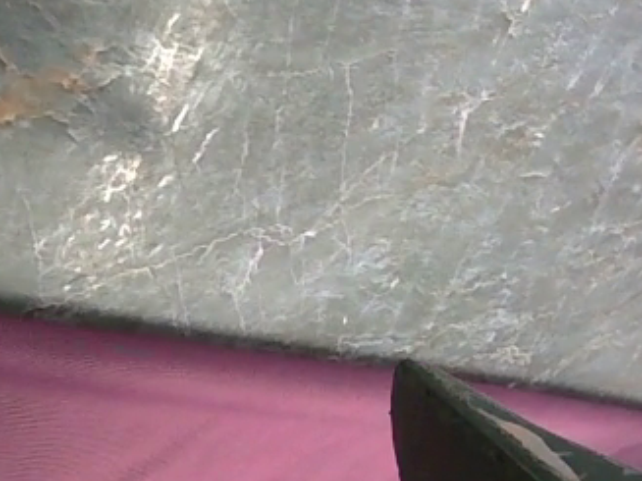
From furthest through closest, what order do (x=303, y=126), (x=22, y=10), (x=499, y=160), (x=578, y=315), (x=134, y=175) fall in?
(x=578, y=315)
(x=499, y=160)
(x=303, y=126)
(x=134, y=175)
(x=22, y=10)

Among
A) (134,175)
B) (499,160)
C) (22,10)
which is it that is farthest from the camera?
(499,160)

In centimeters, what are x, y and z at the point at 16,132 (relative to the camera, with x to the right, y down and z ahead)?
(-4.8, -1.7, 12.8)

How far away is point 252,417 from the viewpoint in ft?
0.705

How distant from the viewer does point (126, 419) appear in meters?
0.184

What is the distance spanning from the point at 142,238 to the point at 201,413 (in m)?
0.059

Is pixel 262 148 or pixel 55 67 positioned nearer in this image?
pixel 55 67

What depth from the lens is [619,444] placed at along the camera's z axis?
0.406m

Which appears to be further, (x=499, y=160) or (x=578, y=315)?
(x=578, y=315)

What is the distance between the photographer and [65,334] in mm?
158

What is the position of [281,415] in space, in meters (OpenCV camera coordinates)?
(-0.011, 0.046, 0.223)

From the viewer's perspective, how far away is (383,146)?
7.43 inches

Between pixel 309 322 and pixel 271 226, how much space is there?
3.8 centimetres

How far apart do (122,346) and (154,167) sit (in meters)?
0.041

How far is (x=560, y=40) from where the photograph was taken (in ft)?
0.678

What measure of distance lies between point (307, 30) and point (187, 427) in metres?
0.098

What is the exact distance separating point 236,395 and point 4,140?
9.8 centimetres

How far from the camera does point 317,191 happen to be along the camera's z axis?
184 millimetres

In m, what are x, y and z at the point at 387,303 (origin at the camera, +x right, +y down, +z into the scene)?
(0.016, 0.016, 0.228)

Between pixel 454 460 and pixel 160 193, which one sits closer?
pixel 454 460

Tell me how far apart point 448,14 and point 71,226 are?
3.39 inches

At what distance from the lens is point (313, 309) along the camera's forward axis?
20.7 cm

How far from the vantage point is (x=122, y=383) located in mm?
175
